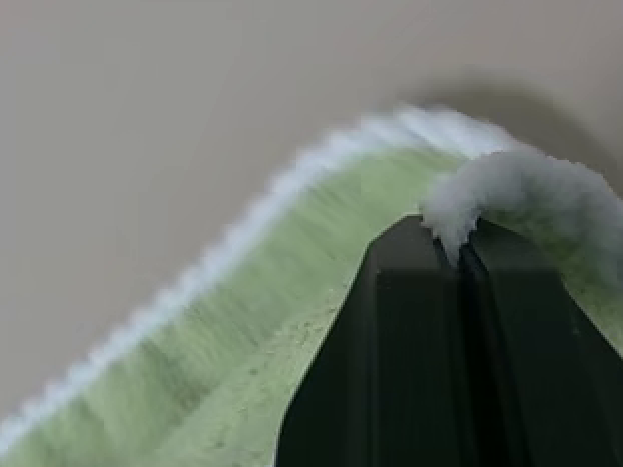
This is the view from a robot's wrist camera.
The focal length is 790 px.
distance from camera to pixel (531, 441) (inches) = 2.4
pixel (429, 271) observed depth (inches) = 3.0
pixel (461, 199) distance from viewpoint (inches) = 3.6
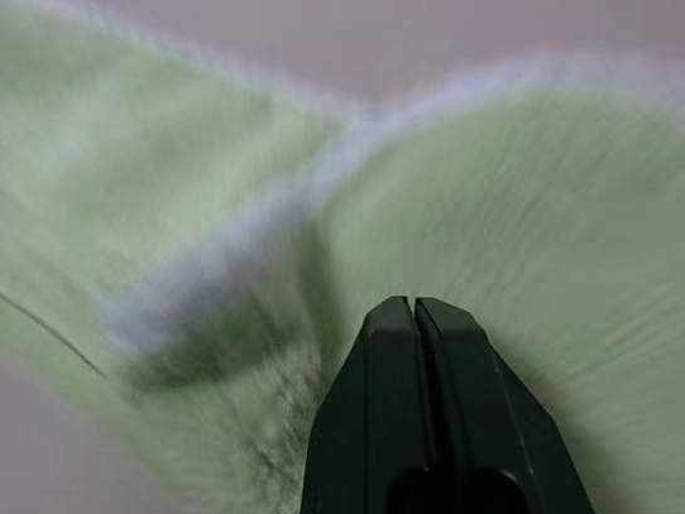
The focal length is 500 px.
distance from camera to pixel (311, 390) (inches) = 3.5
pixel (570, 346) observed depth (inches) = 3.4
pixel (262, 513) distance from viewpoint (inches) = 3.5
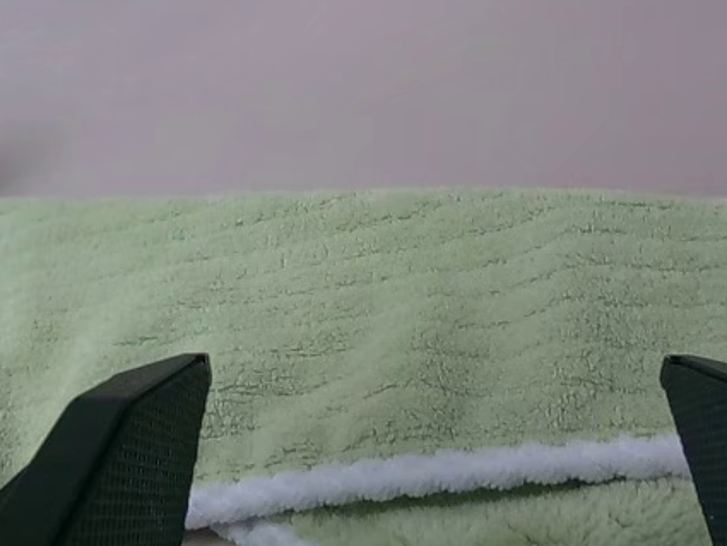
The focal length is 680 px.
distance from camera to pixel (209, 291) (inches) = 8.5
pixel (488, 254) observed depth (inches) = 7.7
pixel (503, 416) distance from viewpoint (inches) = 6.0
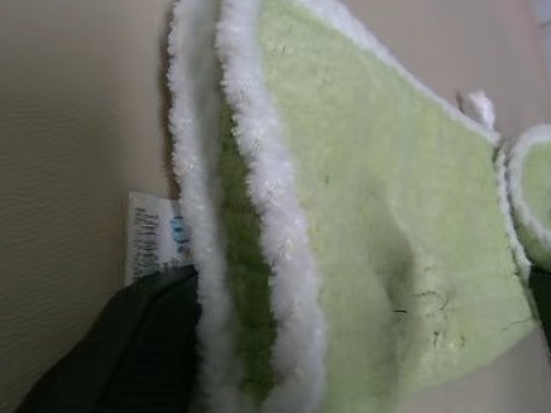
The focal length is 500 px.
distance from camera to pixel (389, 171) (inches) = 5.5
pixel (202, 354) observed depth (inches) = 3.4
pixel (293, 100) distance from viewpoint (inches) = 3.9
